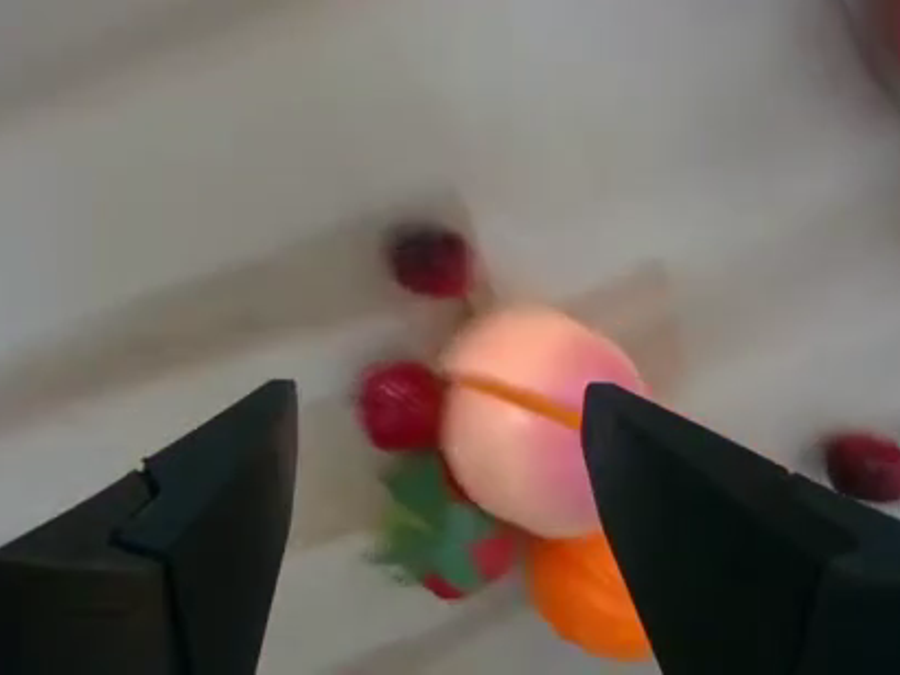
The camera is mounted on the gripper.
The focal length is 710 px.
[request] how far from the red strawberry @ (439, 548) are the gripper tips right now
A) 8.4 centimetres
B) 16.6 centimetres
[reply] A
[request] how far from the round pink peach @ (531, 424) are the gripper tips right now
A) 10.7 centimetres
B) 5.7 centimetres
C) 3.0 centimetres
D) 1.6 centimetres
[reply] B
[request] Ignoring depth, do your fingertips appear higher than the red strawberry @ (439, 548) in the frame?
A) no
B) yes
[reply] B
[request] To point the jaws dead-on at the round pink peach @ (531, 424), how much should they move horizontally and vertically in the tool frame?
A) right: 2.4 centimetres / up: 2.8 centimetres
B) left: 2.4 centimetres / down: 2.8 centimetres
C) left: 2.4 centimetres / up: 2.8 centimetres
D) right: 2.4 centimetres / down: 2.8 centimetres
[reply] D
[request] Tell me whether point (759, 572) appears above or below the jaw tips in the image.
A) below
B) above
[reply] A
